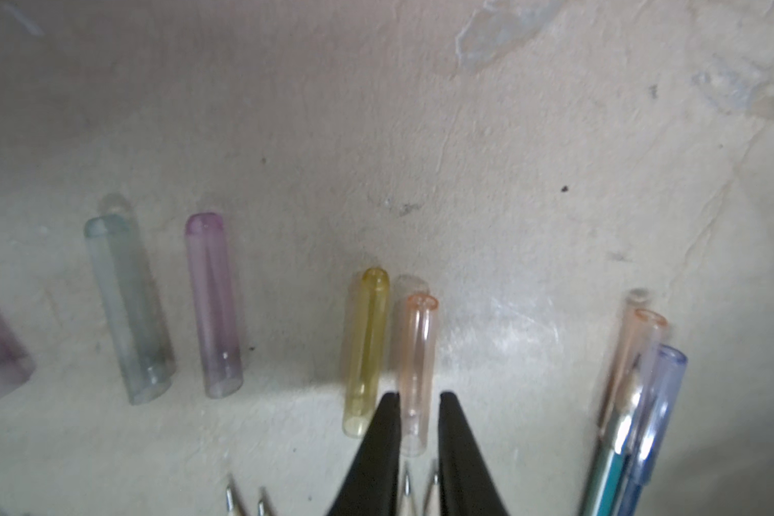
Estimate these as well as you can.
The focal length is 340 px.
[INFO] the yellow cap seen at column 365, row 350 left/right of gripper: left
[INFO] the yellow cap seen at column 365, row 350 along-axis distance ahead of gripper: 0.015 m
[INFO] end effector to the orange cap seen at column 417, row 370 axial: 0.015 m
